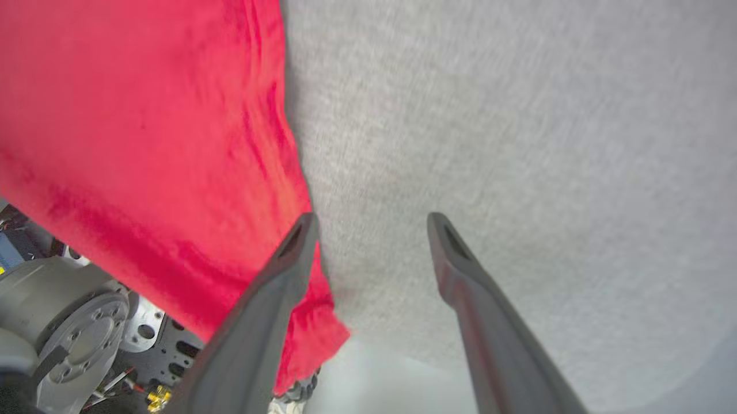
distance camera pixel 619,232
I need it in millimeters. Somewhere near 145 mm.
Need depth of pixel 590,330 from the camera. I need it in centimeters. Maybe 16.0 cm.
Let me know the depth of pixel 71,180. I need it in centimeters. 15.8 cm.
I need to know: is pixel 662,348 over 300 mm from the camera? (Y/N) N
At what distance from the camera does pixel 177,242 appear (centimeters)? 16.5 cm.
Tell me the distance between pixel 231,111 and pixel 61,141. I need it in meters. Estimated: 0.105 m.
